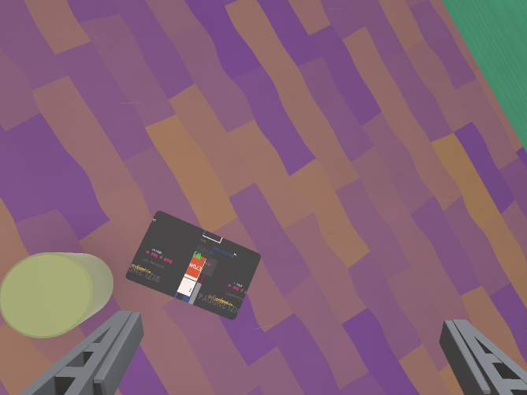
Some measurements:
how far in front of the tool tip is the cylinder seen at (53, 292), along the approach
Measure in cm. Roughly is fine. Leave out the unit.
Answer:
9
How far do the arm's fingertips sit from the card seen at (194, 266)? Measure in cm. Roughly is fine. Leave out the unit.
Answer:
21
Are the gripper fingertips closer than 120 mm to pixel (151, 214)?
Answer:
no
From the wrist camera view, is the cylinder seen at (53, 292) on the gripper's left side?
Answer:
yes
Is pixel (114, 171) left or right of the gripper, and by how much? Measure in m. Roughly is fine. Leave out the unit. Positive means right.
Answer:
-0.13
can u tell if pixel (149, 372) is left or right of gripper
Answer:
left
